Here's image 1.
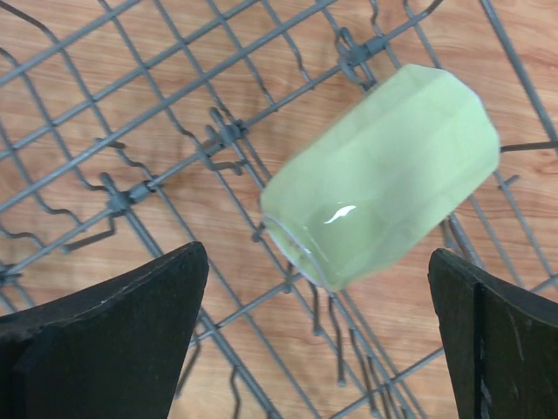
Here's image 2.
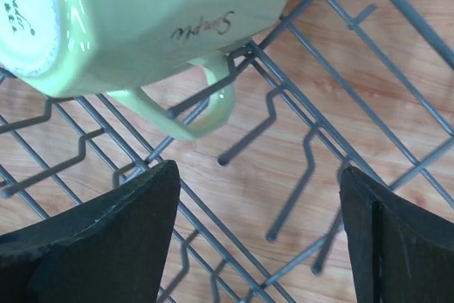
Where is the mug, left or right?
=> Left
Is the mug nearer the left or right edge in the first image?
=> Right
